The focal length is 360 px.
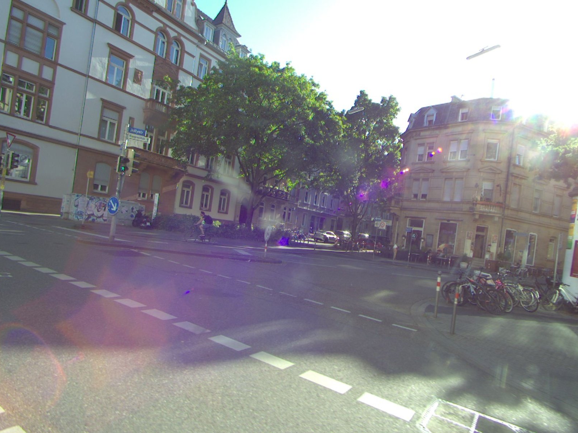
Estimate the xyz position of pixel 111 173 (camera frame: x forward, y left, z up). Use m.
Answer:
(28.46, 13.62, 3.21)

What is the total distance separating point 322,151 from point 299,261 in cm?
1041

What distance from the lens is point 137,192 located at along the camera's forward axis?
3015 centimetres

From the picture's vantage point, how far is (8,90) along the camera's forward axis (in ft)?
76.6

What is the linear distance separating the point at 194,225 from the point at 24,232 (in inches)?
478

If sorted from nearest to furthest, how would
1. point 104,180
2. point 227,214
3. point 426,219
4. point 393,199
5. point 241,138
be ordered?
point 241,138 < point 104,180 < point 426,219 < point 393,199 < point 227,214

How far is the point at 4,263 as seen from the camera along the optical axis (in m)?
7.44

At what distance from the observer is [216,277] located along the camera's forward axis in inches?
368

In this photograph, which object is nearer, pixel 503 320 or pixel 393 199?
pixel 503 320

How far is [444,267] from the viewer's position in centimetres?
2777

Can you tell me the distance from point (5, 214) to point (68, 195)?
5.20 m

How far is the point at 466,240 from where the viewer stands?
98.0ft

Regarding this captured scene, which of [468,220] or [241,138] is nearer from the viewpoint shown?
[241,138]

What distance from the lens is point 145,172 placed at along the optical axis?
3059 centimetres

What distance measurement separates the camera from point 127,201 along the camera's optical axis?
2791 cm

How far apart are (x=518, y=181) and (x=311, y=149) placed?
63.2ft

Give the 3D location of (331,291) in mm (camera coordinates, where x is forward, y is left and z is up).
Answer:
(9755, -1182, -2005)

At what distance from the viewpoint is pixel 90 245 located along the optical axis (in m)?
12.0

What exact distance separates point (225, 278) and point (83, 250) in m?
4.47

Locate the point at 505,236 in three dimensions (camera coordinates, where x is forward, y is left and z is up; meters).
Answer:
(29.51, -18.61, -1.64)

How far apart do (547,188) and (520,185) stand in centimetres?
338

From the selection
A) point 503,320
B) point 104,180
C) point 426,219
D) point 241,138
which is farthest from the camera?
point 426,219

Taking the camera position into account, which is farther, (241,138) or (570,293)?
(241,138)
